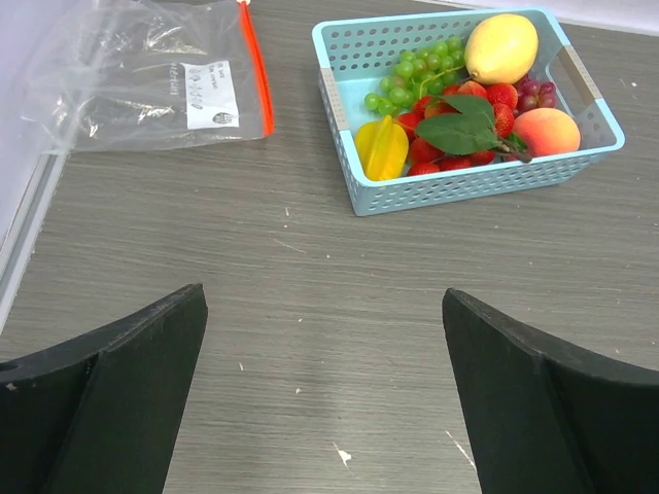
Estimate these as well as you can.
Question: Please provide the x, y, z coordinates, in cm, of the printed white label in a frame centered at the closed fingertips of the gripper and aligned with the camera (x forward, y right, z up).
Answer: (30.2, -13.3, 20.3)

